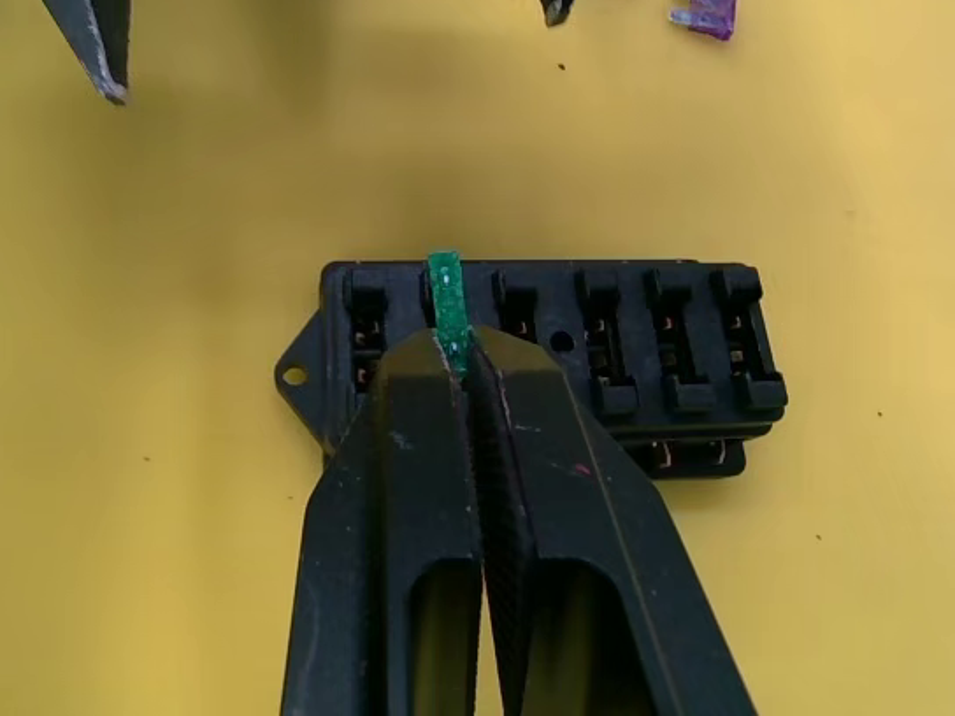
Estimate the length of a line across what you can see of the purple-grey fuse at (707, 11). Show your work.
True size ≈ 1.8 cm
Endpoints: (673, 9), (734, 13)
Size in the image = sqrt((734 - 673)^2 + (13 - 9)^2) = 61 px
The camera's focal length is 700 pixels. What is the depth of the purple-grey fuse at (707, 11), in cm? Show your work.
Distance = focal length * true size / size in the image = 700 * 1.8 / 61 = 20.7 cm
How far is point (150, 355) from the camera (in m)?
0.148
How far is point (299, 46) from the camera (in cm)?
18.1
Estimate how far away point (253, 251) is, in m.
0.158
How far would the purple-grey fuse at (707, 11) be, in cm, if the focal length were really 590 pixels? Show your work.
Distance = focal length * true size / size in the image = 590 * 1.8 / 61 = 17.4 cm
